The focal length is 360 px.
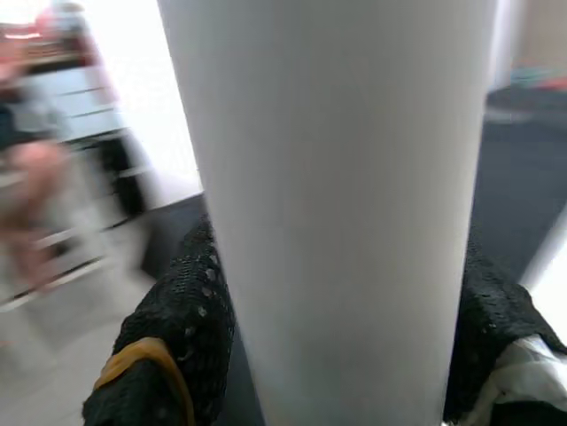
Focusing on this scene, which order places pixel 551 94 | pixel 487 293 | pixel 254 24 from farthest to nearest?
pixel 551 94 → pixel 487 293 → pixel 254 24

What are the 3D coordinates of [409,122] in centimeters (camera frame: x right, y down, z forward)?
(1.5, -1.1, 4.4)

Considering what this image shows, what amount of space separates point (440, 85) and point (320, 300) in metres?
0.033

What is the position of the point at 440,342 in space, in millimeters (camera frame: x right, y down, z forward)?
(24, 20, 55)

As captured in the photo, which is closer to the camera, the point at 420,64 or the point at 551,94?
the point at 420,64

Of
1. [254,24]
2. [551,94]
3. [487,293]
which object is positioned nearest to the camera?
[254,24]

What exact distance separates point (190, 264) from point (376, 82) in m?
0.045

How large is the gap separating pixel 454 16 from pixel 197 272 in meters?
0.055

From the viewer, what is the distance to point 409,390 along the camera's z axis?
5.6cm

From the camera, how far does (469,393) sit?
0.198 ft

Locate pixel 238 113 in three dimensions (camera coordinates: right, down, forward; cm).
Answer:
(-0.6, -1.2, 4.6)

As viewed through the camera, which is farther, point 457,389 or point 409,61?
point 457,389

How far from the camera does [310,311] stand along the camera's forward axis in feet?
0.173

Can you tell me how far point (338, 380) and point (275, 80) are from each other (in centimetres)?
4.5

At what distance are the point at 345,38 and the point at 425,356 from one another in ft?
0.152

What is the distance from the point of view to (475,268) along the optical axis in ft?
0.215

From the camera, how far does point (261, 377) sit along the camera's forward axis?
62 mm

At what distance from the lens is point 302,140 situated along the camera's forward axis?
0.147 ft

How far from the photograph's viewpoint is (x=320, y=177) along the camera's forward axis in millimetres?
47

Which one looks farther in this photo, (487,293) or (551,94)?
(551,94)

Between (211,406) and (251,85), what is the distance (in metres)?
0.055

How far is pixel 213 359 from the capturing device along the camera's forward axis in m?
0.064

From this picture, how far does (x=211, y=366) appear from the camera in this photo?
0.064m
